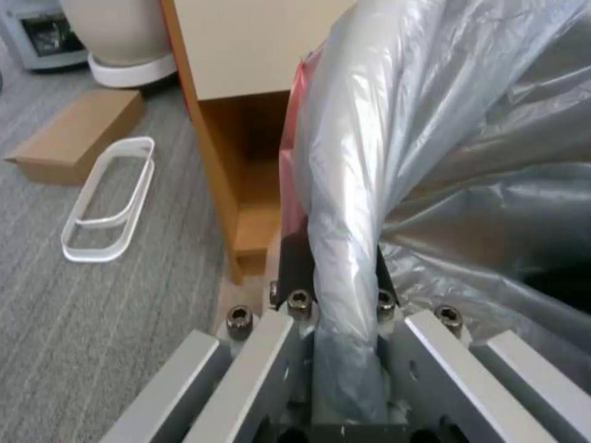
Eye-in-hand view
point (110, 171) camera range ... 782 millimeters
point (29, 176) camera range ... 782 millimeters
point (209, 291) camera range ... 554 millimeters
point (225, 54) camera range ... 335 millimeters
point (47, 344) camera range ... 520 millimeters
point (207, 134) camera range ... 399 millimeters
